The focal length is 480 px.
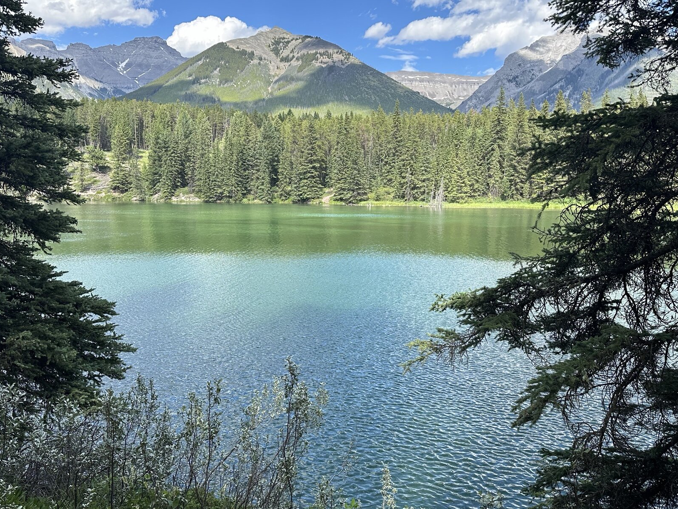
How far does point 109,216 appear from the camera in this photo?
76525 mm

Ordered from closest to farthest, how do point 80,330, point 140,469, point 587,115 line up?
point 587,115 < point 140,469 < point 80,330

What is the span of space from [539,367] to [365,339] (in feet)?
55.9

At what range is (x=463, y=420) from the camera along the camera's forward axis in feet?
48.6

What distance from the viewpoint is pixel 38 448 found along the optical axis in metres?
6.97

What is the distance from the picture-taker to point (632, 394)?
640 centimetres

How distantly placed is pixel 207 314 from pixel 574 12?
22.3 metres

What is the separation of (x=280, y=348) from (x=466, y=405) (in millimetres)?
8318

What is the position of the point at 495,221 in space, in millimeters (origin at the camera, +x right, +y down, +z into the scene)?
(23374, -4932, 73217)

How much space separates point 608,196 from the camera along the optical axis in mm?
6668

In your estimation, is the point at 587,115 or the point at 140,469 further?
the point at 140,469

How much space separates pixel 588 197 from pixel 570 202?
76 cm

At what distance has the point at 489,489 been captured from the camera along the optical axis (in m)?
11.4

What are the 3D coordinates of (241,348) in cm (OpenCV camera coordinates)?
(-418, 402, 2053)

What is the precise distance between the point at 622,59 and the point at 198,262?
36.0m

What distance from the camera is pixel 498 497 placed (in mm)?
6328

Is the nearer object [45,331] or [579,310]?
[579,310]

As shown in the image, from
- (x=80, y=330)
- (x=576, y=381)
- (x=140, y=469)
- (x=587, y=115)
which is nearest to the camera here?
(x=576, y=381)

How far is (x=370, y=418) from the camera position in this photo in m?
14.9

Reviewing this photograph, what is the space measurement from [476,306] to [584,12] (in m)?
4.54

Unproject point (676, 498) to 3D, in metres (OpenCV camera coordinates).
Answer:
(4.01, 2.91, 5.89)

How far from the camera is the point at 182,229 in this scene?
61377 millimetres

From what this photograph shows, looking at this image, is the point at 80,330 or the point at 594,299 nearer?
the point at 594,299
